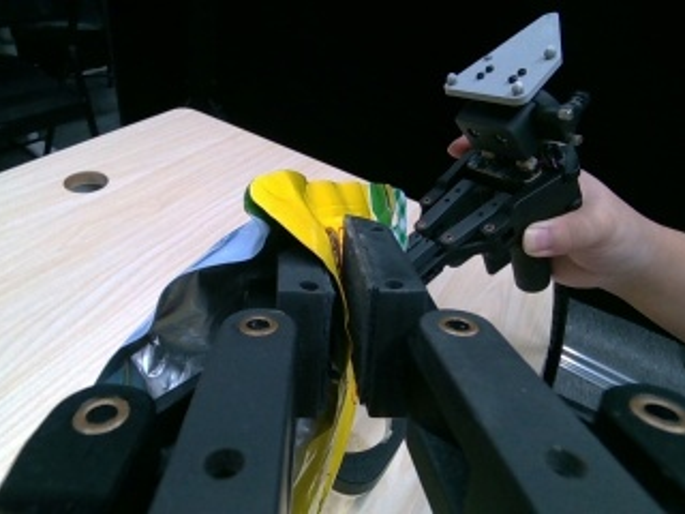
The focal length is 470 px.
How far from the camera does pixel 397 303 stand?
0.083 m

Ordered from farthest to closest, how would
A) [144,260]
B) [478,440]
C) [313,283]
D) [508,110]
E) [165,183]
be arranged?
[165,183]
[144,260]
[508,110]
[313,283]
[478,440]

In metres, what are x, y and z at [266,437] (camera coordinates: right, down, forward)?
(-0.009, 0.021, 0.053)

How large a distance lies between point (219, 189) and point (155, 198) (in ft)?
0.253

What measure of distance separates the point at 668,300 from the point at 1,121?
1.274 meters

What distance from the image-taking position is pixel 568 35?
0.969 m

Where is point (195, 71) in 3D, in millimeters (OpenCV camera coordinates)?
(-482, -607, 1481)

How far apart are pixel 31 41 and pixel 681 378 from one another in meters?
2.212

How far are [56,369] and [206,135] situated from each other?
0.422 m

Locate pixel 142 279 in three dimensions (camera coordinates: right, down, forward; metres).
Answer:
(-0.187, 0.021, 0.419)

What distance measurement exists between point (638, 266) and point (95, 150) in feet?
1.955

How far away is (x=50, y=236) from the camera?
17.30 inches

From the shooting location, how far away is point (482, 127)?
0.270 metres

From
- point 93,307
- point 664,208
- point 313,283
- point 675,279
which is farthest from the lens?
point 664,208

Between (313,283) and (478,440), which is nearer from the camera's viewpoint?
(478,440)

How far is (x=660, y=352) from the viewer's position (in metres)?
1.424

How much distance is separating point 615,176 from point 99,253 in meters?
1.050

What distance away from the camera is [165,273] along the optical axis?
431 mm

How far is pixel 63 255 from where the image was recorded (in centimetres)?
42.2

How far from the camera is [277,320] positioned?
76 millimetres

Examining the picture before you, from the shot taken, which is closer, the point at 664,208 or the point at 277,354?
the point at 277,354

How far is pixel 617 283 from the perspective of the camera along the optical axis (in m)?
0.336

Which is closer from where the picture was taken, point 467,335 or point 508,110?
point 467,335
